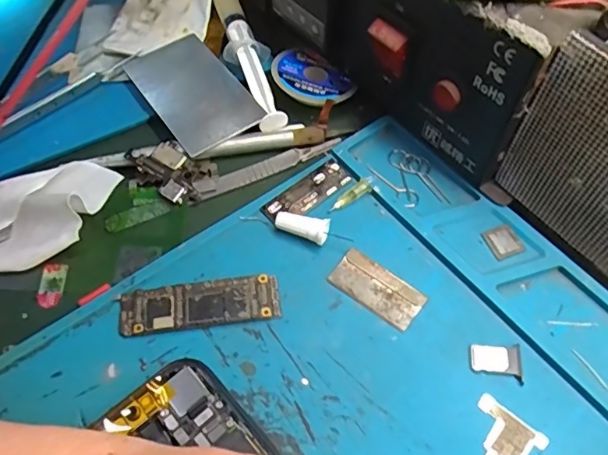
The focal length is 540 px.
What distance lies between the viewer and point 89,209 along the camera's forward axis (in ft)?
0.795

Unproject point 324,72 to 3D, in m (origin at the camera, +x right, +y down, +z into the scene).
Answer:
(0.011, -0.081, 0.282)

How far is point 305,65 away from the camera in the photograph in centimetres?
28.1

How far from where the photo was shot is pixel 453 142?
24.1 centimetres

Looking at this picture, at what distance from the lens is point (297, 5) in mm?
265

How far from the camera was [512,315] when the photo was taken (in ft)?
0.712

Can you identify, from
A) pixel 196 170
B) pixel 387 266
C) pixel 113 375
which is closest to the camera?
pixel 113 375

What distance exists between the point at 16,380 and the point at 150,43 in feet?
0.602

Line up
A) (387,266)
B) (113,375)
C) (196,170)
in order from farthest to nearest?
(196,170) → (387,266) → (113,375)

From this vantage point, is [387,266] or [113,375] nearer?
[113,375]

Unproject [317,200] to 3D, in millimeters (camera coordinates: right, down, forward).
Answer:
(6, -12, 249)

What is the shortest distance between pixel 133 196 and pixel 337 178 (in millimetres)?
95

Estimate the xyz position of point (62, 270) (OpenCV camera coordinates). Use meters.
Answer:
(-0.104, 0.019, 0.234)

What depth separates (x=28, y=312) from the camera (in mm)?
225

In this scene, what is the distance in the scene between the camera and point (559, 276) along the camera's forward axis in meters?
0.228

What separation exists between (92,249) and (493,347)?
0.565 feet

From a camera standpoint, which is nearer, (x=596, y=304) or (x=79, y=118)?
(x=596, y=304)

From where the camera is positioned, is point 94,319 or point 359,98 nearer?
point 94,319

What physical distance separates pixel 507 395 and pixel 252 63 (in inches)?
7.81

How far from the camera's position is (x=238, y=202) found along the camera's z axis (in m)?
0.249

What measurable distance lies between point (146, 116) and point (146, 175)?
1.57 inches

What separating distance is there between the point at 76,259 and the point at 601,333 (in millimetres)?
221

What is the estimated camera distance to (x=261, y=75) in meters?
0.281
